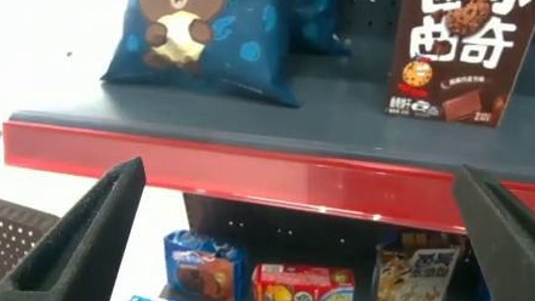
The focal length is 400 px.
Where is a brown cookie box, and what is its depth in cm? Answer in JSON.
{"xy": [465, 41], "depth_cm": 28.9}
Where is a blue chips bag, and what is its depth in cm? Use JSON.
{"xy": [200, 29], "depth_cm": 33.3}
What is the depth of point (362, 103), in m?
0.36
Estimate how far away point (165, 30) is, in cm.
34.3
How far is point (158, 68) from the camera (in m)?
0.37
